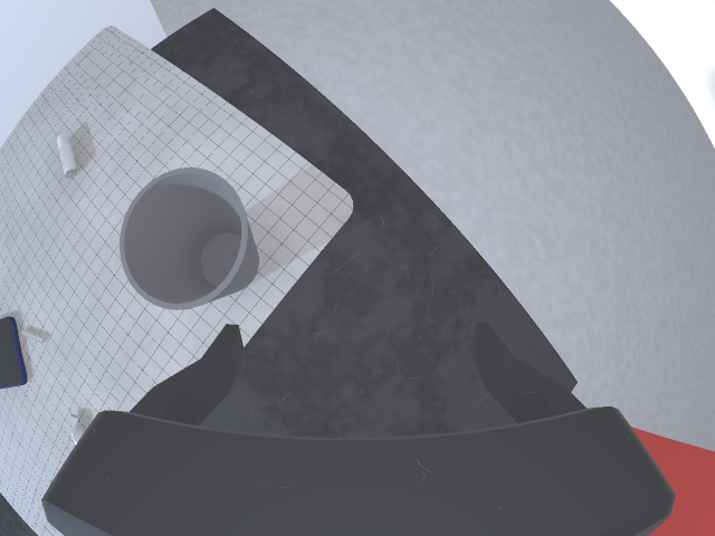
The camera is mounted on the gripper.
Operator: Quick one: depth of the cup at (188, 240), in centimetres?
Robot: 20.1
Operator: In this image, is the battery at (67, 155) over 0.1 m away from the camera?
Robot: Yes.
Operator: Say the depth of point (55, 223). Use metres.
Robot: 0.211
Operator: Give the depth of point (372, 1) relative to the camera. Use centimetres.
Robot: 134.3
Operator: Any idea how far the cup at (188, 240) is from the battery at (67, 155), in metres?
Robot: 0.180
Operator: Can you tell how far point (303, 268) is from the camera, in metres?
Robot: 0.242
